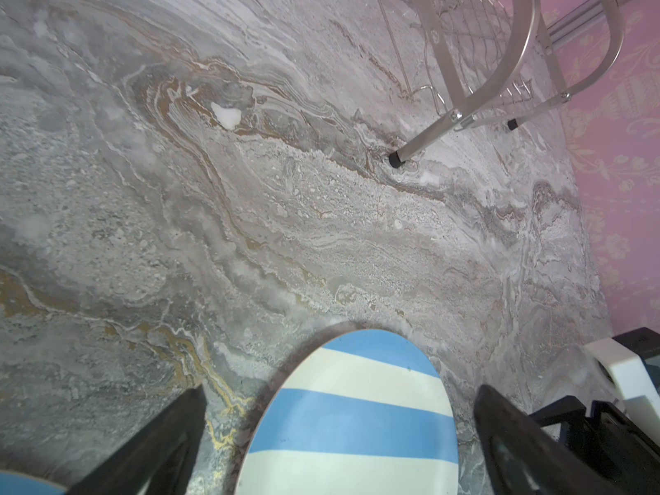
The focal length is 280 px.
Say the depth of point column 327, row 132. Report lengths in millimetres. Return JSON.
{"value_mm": 255}
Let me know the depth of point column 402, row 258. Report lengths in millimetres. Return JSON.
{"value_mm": 278}
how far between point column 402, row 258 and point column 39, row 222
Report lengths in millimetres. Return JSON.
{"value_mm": 258}
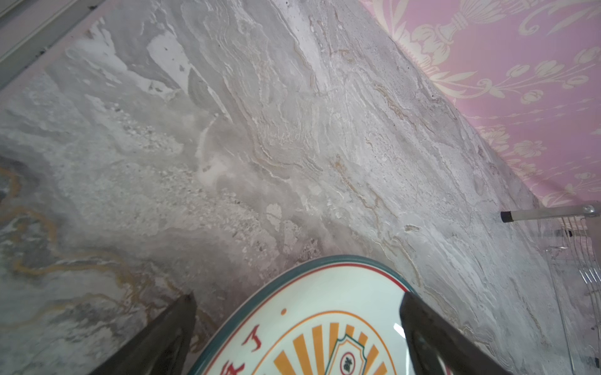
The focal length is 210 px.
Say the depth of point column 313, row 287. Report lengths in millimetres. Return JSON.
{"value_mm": 121}
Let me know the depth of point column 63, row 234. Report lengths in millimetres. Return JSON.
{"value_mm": 91}
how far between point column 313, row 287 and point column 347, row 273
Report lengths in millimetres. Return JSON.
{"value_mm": 26}
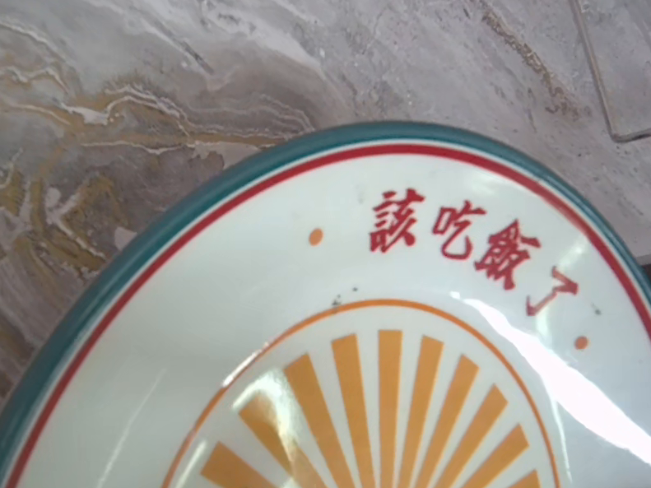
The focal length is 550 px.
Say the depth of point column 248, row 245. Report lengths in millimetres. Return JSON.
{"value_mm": 110}
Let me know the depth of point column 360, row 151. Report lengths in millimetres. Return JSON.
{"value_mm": 122}
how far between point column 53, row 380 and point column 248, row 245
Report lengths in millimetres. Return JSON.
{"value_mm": 44}
